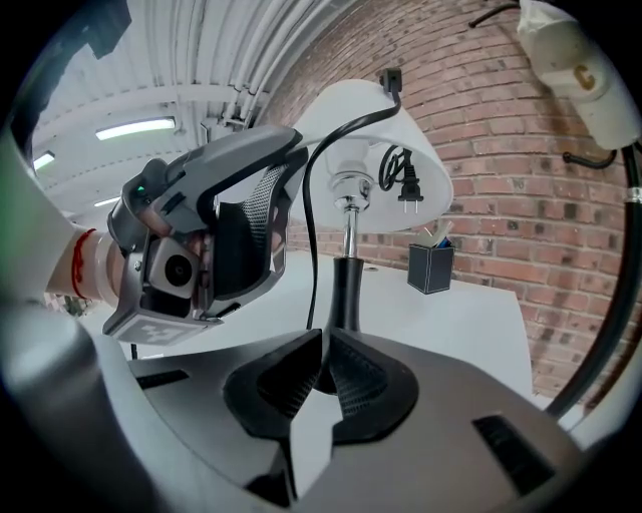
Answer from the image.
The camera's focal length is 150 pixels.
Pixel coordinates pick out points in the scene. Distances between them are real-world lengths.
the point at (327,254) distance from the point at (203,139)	3032 mm
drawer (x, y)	drawer not found
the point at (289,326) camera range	277 mm
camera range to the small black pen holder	318 mm
